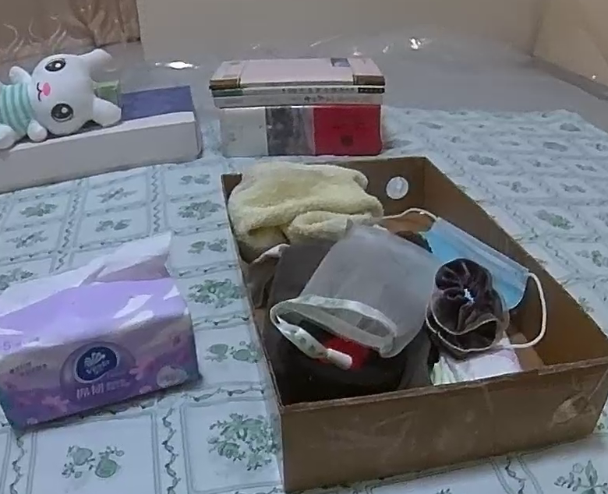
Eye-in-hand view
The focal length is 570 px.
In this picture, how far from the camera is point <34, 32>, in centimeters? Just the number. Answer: 208.2
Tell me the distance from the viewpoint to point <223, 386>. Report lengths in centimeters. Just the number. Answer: 38.6
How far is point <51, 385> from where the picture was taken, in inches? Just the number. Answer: 13.2
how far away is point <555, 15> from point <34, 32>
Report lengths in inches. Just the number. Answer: 74.4
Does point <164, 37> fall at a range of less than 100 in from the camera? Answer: Yes.
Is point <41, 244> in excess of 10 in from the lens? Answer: Yes.
